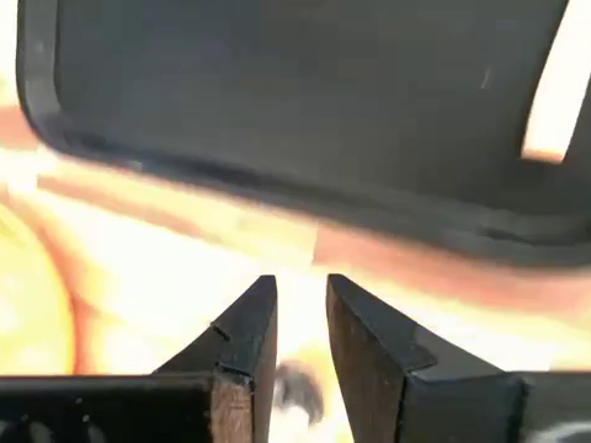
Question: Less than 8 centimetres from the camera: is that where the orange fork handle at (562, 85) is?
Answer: no

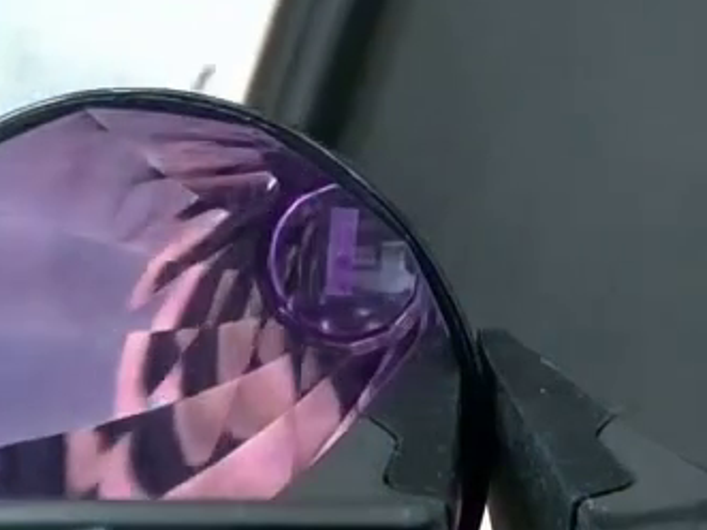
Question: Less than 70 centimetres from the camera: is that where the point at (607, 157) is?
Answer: yes

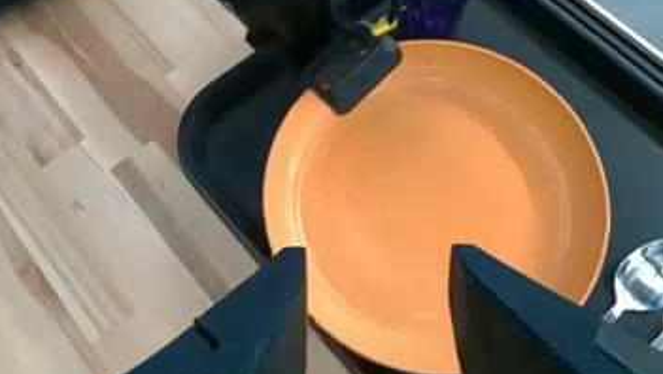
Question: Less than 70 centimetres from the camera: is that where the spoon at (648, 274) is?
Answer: yes

